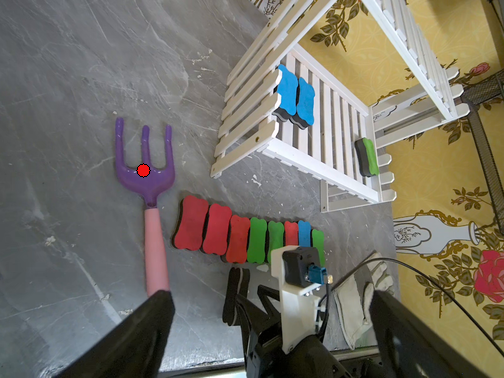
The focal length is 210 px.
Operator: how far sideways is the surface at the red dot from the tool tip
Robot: The off-center distance of the surface at the red dot from the gripper centerline is 17 centimetres left.
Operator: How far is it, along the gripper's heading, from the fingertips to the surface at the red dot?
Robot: In the gripper's forward direction, the gap from the tips to the surface at the red dot measures 21 centimetres.
